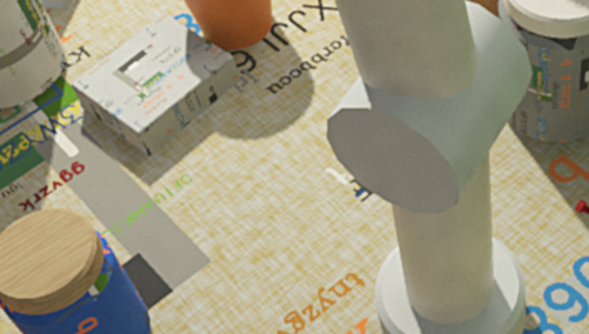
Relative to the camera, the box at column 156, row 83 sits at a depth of 69 centimetres.
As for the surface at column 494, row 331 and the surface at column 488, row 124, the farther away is the surface at column 494, row 331.
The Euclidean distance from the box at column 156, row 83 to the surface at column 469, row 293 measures 29 centimetres.
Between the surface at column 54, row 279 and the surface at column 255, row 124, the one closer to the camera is the surface at column 54, row 279.
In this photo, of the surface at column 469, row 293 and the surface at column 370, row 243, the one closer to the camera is the surface at column 469, row 293.
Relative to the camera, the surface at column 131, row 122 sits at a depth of 67 centimetres.
